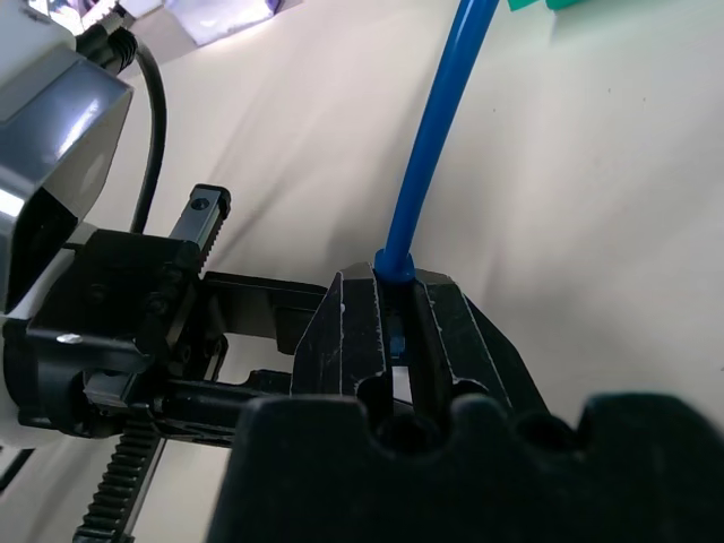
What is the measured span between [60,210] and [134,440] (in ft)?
0.18

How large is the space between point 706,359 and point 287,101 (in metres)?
0.22

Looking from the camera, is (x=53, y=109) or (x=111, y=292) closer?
(x=53, y=109)

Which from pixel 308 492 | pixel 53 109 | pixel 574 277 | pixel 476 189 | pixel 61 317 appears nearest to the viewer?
pixel 308 492

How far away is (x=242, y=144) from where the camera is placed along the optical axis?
9.80 inches

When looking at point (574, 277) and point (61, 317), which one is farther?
point (574, 277)

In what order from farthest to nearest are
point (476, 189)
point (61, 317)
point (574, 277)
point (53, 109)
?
point (476, 189), point (574, 277), point (61, 317), point (53, 109)

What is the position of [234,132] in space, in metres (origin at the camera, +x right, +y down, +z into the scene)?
(-0.072, -0.080, 0.259)

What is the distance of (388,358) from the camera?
69 millimetres

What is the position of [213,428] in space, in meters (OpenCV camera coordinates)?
(-0.033, 0.036, 0.101)

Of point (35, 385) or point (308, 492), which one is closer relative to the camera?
point (308, 492)

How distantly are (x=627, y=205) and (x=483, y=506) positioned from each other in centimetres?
10.8

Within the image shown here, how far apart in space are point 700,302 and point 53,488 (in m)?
0.25

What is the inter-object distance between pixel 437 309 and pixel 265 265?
0.13 meters

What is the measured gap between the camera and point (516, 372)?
0.07 metres

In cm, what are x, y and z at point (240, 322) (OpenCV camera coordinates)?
(-3.7, 1.7, 14.0)

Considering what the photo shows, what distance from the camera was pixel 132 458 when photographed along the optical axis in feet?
0.34

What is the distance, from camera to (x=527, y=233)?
0.452ft

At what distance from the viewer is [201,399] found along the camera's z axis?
0.337ft

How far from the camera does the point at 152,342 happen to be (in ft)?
0.32

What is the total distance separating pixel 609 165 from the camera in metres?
0.13

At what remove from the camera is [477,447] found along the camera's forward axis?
0.06m
